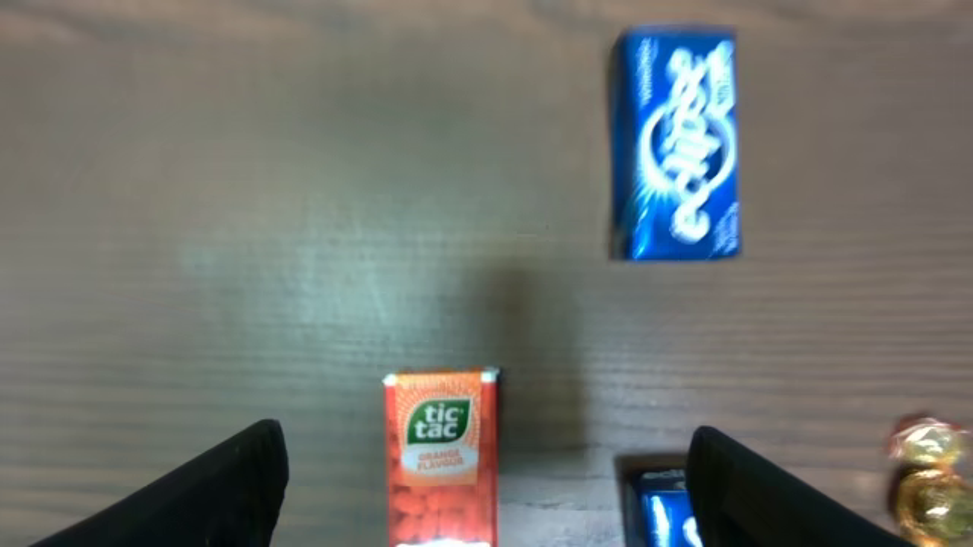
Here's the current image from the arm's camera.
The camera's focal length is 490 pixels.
Q1. After a vertical flip of this frame, where would the like pack appear: right or left?
(A) right
(B) left
A1. A

Q2. Sharing only one half of the picture, right or left, which half would mostly leave out the like pack?
(A) right
(B) left
A2. B

